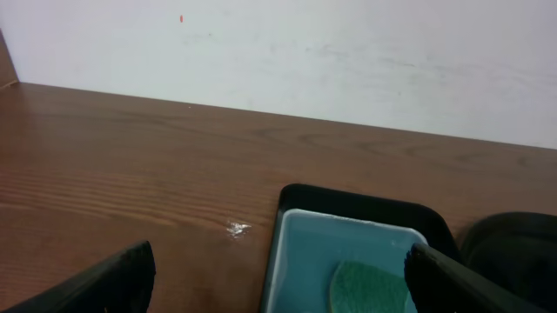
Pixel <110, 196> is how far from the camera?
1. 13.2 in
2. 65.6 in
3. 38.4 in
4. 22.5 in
1
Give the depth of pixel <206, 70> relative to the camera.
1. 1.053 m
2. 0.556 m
2
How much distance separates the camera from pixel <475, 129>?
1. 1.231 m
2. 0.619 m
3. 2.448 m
2
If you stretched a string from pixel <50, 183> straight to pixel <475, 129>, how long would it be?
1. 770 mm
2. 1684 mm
1
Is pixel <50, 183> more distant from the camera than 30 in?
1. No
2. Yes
1
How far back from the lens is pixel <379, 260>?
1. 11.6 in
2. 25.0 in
1
